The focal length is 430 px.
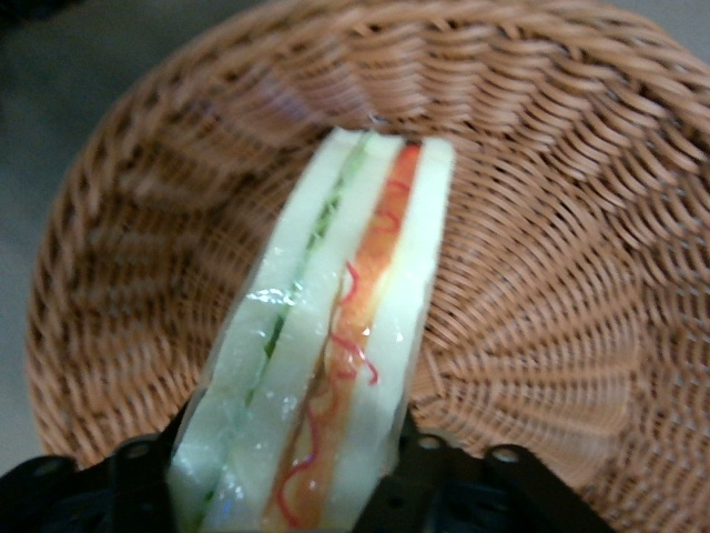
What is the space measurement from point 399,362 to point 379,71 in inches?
3.91

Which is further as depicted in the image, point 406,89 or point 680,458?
point 680,458

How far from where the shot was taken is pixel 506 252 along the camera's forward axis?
0.592 ft

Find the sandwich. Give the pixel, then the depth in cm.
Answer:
[334, 334], 12.4 cm

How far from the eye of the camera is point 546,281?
180 millimetres

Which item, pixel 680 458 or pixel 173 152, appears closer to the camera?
pixel 173 152

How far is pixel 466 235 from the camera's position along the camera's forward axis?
0.180 metres

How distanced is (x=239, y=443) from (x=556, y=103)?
0.149 m

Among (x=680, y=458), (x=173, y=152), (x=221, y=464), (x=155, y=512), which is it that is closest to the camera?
(x=155, y=512)

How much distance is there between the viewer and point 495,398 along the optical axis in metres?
0.193

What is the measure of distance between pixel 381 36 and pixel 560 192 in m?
0.095

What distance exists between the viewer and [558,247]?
17.8 centimetres

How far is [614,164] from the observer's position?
0.159 meters

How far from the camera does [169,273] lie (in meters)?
0.192

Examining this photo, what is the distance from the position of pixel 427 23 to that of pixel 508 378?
143mm

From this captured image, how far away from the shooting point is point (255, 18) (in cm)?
13.2

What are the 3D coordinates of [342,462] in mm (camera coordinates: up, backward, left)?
(-51, -116, 4)

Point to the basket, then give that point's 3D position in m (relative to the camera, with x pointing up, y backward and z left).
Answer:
[533, 222], at (0.021, -0.178, -0.072)

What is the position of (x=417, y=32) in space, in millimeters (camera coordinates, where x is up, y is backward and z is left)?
(75, -135, -19)
